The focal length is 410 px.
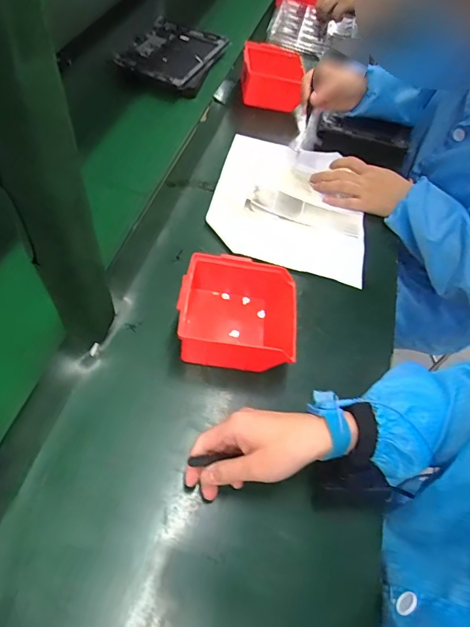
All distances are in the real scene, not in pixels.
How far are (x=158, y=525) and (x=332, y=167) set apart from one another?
1.966ft

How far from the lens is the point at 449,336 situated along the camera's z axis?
868 millimetres

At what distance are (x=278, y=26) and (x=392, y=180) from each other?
0.546 meters

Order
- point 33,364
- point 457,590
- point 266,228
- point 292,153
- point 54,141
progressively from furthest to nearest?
point 292,153 > point 266,228 > point 33,364 > point 457,590 > point 54,141

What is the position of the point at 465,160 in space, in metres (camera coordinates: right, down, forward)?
(0.371, -0.246, 0.667)

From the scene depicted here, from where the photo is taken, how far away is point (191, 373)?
0.486 m

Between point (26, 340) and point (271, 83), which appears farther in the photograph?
point (271, 83)

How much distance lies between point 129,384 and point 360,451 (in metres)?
0.245

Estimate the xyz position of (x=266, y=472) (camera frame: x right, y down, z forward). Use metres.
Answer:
(0.028, 0.142, 0.370)

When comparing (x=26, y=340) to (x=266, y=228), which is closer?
(x=26, y=340)

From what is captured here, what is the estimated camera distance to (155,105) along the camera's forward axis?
84.2cm

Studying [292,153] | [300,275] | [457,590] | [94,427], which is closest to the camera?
[457,590]

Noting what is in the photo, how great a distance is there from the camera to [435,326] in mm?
852

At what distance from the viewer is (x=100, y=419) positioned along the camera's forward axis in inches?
16.70

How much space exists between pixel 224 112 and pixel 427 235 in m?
0.456

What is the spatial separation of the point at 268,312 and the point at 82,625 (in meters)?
0.367

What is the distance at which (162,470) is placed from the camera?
0.416 metres

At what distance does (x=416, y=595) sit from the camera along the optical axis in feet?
1.104

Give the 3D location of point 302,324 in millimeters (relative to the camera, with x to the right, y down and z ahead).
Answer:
(90, 14, 548)

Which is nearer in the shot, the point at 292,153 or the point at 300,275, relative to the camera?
the point at 300,275

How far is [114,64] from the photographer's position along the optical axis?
2.646 feet

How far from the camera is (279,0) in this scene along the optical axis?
1151 millimetres

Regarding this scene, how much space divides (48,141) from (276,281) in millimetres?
335
